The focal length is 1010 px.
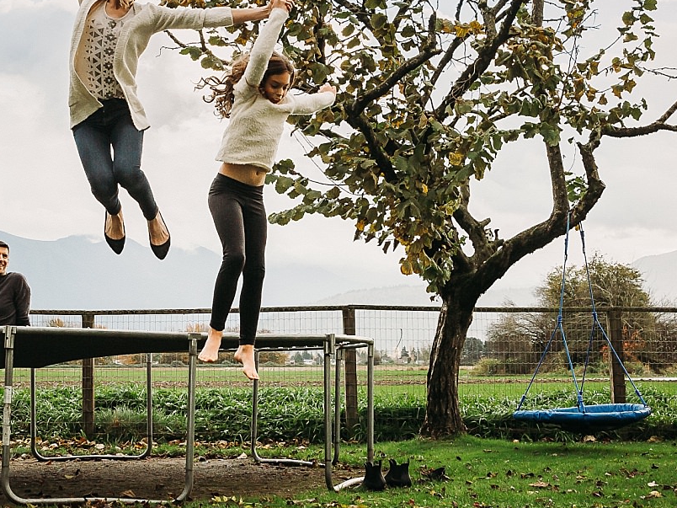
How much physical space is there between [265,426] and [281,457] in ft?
5.34

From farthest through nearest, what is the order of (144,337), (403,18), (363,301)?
(363,301)
(403,18)
(144,337)

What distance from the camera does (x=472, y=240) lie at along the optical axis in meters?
9.96

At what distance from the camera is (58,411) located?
426 inches

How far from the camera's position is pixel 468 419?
10.8m

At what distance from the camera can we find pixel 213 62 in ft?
20.9

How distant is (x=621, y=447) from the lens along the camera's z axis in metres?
9.63

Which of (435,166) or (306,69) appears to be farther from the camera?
(435,166)

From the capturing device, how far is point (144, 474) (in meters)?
7.53

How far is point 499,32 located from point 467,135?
4.93 feet

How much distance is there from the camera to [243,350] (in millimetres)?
4606

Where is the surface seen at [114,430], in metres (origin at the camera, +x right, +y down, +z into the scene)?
(-2.40, 1.88, 10.63)

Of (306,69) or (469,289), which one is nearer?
(306,69)

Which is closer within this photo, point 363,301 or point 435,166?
point 435,166

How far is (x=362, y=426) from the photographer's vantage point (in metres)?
10.8

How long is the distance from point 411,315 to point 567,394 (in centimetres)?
241

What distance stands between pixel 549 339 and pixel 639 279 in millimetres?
10391

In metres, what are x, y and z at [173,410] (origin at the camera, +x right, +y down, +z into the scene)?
(-1.86, 1.76, 11.23)

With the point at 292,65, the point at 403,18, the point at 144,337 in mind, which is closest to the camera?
the point at 292,65

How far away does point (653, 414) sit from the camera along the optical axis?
430 inches

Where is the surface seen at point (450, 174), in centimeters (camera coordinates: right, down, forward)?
(68, -49, 640)

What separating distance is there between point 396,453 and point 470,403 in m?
2.02

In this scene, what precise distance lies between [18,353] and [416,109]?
10.5ft
